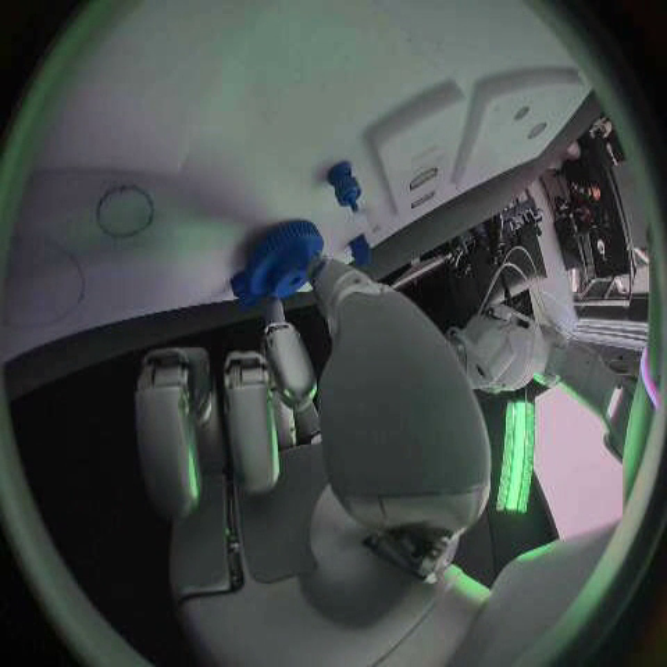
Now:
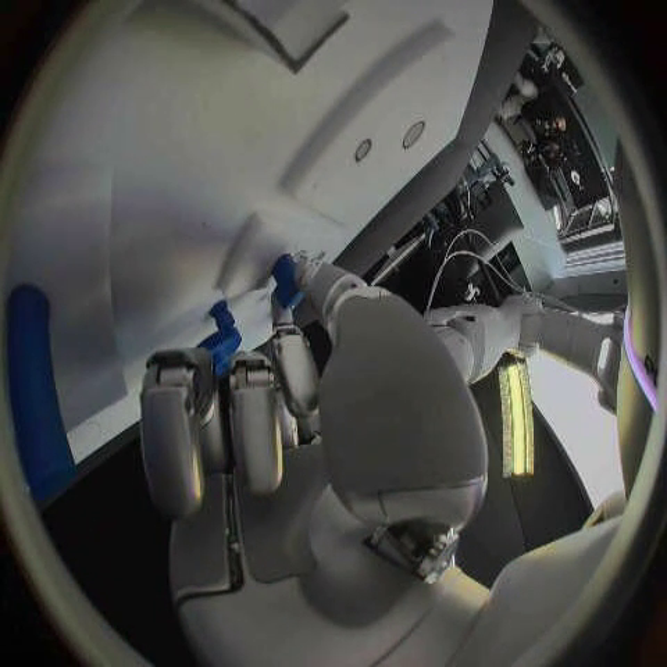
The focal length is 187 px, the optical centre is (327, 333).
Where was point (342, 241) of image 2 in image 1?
[440, 198]
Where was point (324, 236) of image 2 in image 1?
[444, 176]
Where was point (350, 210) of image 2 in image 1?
[471, 165]
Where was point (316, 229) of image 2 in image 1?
[451, 159]
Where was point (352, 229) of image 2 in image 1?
[452, 191]
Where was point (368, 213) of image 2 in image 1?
[469, 182]
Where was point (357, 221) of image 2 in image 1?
[460, 185]
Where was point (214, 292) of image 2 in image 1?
[363, 138]
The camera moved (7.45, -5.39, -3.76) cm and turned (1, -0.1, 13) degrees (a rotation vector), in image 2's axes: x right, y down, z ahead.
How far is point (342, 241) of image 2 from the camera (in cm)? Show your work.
Same point in image 1: (440, 198)
Lens distortion: too large to triangulate
Estimated depth ≈ 19.7 cm
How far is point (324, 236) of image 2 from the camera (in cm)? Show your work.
Same point in image 1: (444, 176)
Lens distortion: too large to triangulate
Estimated depth ≈ 15.7 cm
